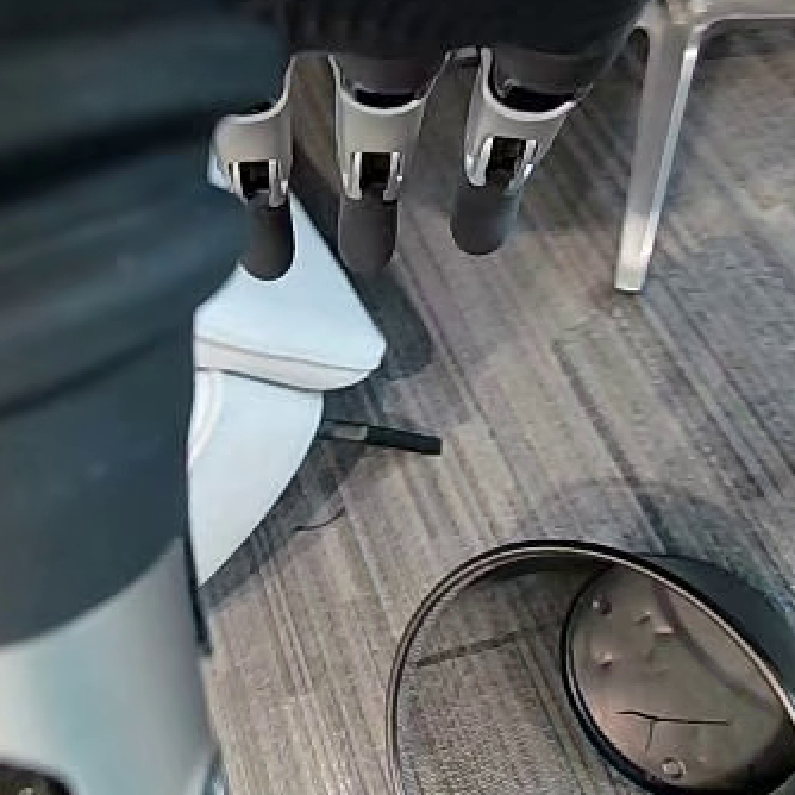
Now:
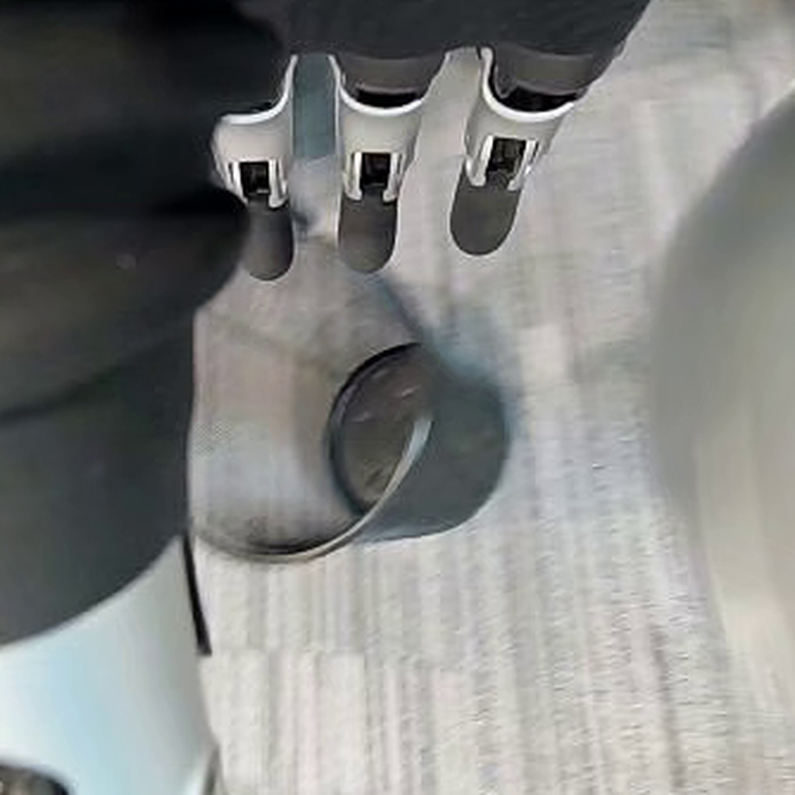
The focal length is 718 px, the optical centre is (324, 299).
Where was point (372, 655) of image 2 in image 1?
out of view
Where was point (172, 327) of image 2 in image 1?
on the gripper
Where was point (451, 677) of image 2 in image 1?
out of view
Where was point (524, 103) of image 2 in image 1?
on the gripper
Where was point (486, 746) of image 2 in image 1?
out of view
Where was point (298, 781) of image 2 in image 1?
out of view
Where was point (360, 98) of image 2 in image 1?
on the gripper
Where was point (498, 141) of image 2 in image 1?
on the gripper
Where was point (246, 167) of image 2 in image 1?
on the gripper
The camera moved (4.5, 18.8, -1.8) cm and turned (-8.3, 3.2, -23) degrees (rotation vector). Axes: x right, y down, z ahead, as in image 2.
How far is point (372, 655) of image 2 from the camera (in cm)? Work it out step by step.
In image 1: out of view, so can't triangulate
Estimated depth ~ 65.6 cm
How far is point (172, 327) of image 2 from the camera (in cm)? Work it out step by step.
In image 1: it moves with the camera, so can't triangulate
Estimated depth ~ 6.1 cm
